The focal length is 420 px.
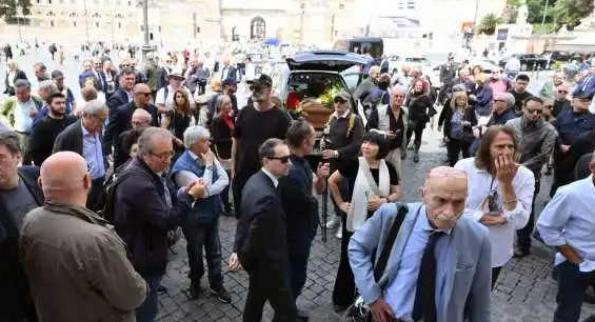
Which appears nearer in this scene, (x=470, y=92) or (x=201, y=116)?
(x=201, y=116)

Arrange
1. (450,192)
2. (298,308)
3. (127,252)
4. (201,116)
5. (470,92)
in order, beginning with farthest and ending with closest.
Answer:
(470,92), (201,116), (298,308), (127,252), (450,192)

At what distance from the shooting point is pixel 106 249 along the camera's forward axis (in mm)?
1896

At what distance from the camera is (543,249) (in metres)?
5.14

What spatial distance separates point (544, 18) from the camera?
1963 inches

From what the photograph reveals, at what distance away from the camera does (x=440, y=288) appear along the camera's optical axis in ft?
6.85

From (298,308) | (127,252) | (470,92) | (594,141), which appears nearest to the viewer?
(127,252)

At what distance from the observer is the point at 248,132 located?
14.9 ft

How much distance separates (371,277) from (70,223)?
4.84 feet

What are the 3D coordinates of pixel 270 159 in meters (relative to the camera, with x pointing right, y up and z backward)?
(-0.18, 0.01, -2.80)

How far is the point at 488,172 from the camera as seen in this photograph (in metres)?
3.10

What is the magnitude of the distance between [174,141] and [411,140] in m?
6.73

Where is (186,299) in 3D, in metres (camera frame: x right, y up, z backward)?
(-1.03, -1.28, -3.92)

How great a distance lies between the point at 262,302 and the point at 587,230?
2.23 metres

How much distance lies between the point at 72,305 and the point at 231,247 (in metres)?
2.97

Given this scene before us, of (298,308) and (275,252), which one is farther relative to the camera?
(298,308)

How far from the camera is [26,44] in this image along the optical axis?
135 feet

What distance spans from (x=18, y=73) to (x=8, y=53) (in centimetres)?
2183

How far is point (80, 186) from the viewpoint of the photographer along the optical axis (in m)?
1.97

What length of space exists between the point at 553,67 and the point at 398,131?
96.8ft

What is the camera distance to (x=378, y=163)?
3581 mm

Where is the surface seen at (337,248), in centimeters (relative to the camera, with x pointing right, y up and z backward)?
(46, -102, -498)

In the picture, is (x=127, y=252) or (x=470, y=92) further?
(x=470, y=92)
